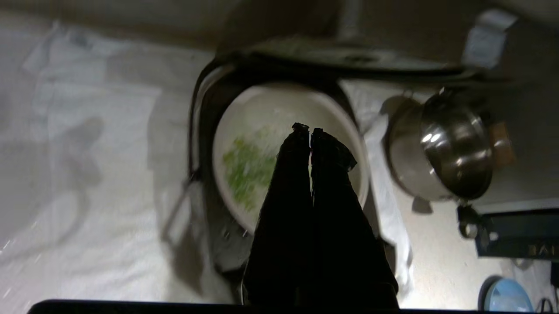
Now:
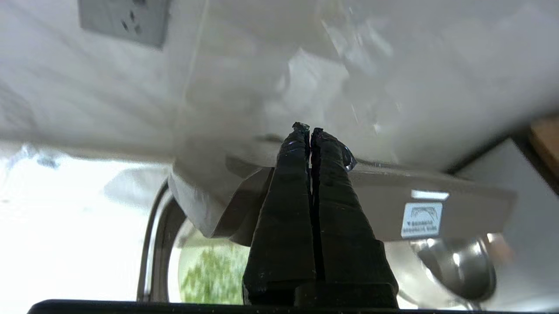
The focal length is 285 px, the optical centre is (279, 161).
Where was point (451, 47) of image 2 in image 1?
out of view
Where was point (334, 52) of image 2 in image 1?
out of view
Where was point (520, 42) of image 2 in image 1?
out of view
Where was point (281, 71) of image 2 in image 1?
out of view
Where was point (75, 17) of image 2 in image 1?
out of view
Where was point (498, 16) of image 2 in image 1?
out of view
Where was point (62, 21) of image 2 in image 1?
out of view
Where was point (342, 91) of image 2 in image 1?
out of view
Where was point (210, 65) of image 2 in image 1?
out of view
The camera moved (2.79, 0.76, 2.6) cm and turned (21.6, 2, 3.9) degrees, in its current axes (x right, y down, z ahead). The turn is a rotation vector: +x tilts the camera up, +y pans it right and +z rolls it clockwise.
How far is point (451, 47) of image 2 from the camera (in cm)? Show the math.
Match in image 1: out of view, so can't triangulate
Depth: about 46.6 cm
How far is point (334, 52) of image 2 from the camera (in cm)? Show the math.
Match in image 1: out of view, so can't triangulate
Depth: about 42.9 cm
